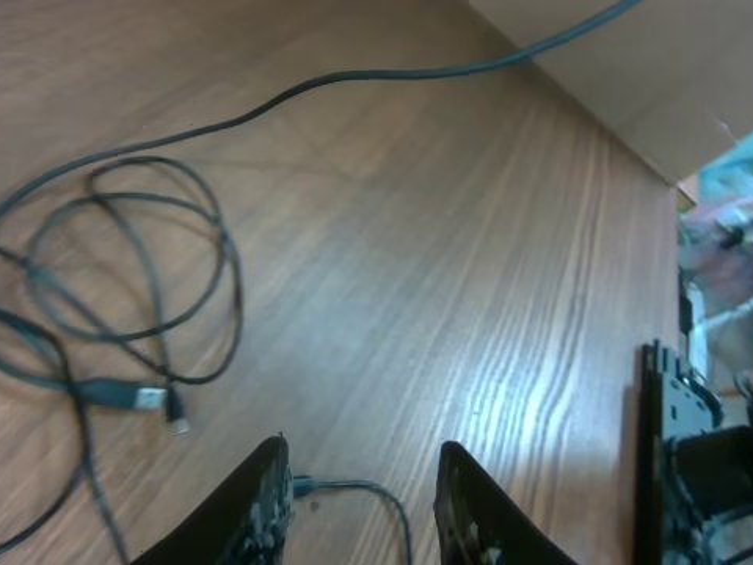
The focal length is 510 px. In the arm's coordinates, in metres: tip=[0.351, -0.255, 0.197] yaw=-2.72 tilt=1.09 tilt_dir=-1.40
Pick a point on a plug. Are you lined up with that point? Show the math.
Plug: pixel (135, 397)
Going straight down, the gripper lands at: (182, 554)
Offset right in the image ≈ -0.040 m
Offset up in the image ≈ 0.074 m
Image right, in the arm's axes = (cos(yaw), sin(yaw)) = (cos(-2.72), sin(-2.72)) = (-0.912, -0.409)
Image up, in the arm's axes = (-sin(yaw), cos(yaw)) = (0.409, -0.912)
Move = offset right * image right + offset up * image up = -0.040 * (-0.912, -0.409) + 0.074 * (0.409, -0.912) = (0.067, -0.051) m
Target = tip + move = (0.351, -0.255) + (0.067, -0.051) = (0.418, -0.306) m
Distance to move = sqrt(0.067^2 + (-0.051)^2) = 0.084 m
Lined up (within 0.02 m)? 0.084 >= 0.02, so no
